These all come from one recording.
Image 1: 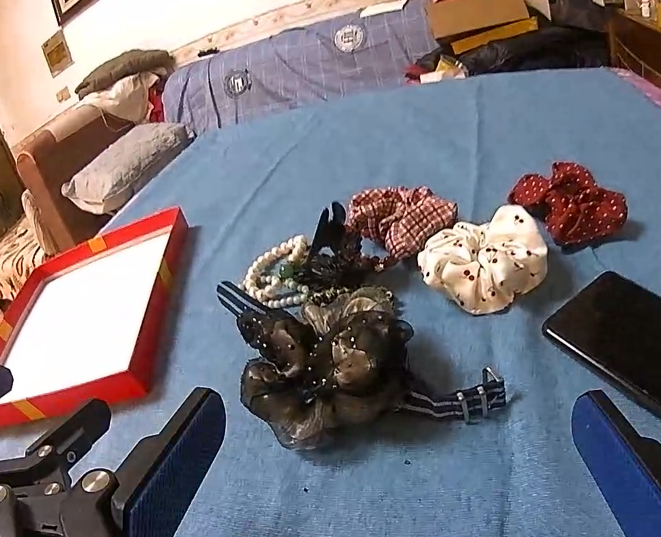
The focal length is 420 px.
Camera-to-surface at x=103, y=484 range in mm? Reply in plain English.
The surface at x=103, y=484 has a depth from the camera of 69 mm.
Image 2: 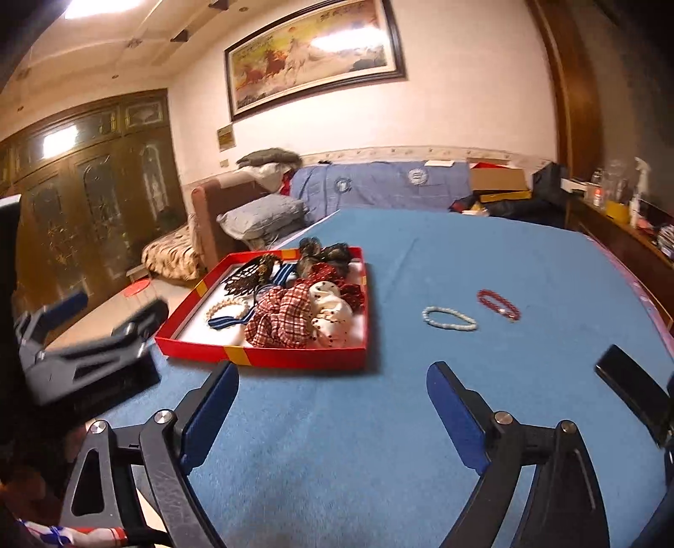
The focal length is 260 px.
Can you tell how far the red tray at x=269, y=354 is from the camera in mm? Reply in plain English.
The distance from the camera to the red tray at x=269, y=354 is 253 mm.
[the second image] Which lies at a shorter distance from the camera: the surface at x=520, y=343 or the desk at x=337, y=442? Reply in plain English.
Depth-wise, of the surface at x=520, y=343 and the desk at x=337, y=442, the nearer is the desk at x=337, y=442.
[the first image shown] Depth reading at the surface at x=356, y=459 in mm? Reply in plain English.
Seen from the camera, the surface at x=356, y=459 lies at a depth of 225 mm.
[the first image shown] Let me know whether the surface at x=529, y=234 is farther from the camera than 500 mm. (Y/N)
N.
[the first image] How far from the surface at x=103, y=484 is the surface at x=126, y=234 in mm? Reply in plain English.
The real-world distance between the surface at x=126, y=234 and the surface at x=103, y=484 is approximately 497 mm.
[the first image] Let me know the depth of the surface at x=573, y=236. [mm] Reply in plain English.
The camera sees the surface at x=573, y=236 at a depth of 299 mm.
